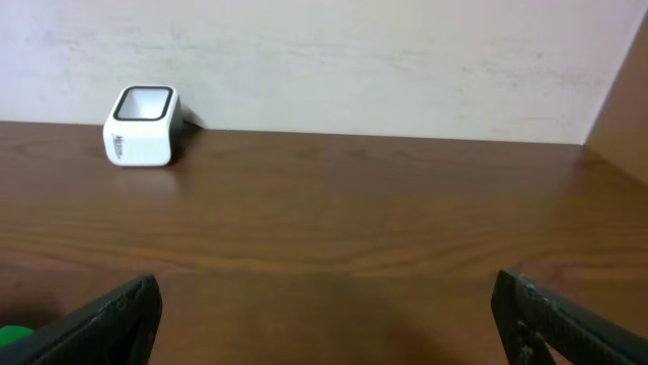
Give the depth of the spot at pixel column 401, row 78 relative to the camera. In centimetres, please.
It's about 56.5cm away.
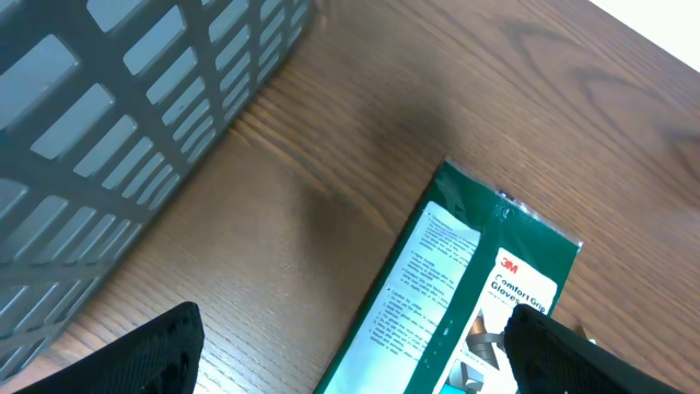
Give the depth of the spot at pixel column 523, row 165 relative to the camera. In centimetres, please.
It's about 32.8cm away.
